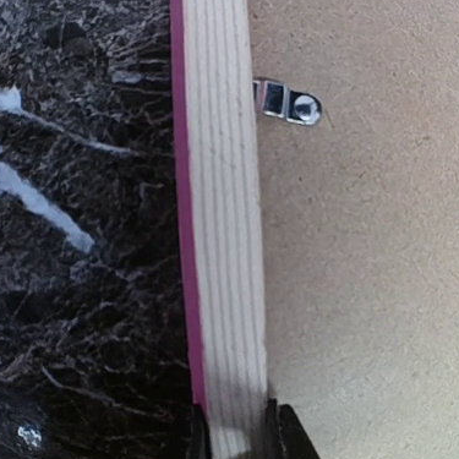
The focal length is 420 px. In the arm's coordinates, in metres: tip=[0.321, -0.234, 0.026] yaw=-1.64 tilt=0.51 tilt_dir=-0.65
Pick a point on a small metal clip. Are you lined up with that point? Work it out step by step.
Small metal clip: pixel (277, 100)
Where the gripper would land: (227, 409)
Error right in the picture ≈ 0.013 m
Error up in the picture ≈ 0.078 m
Picture right, in the arm's axes = (cos(yaw), sin(yaw)) = (cos(-1.64), sin(-1.64)) = (-0.069, -0.998)
Picture up, in the arm's axes = (-sin(yaw), cos(yaw)) = (0.998, -0.069)
Move = error right × picture right + error up × picture up = 0.013 × (-0.069, -0.998) + 0.078 × (0.998, -0.069) = (0.077, -0.018) m
Target = tip + move = (0.321, -0.234) + (0.077, -0.018) = (0.398, -0.252) m
Length of the move = √(0.077² + (-0.018)²) = 0.079 m
Lined up (within 0.02 m)? 0.079 ≥ 0.02, so no
